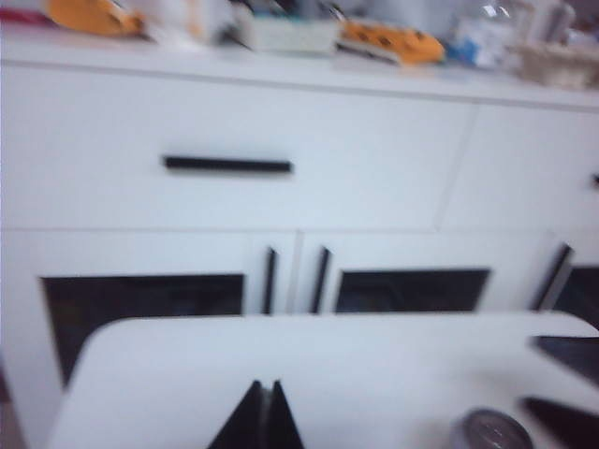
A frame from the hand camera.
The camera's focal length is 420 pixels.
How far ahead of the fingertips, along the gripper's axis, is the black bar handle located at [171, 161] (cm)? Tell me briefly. 39cm from the fingertips.
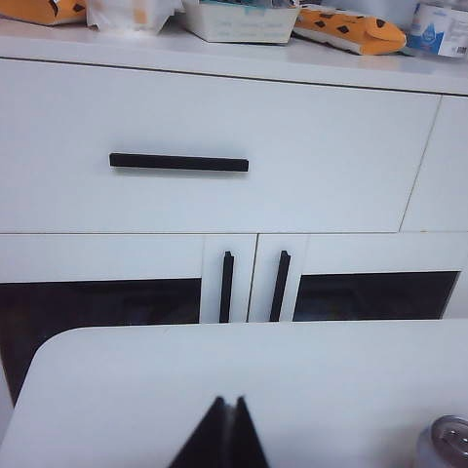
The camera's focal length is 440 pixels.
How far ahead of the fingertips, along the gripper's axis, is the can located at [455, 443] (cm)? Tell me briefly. 16cm from the fingertips.
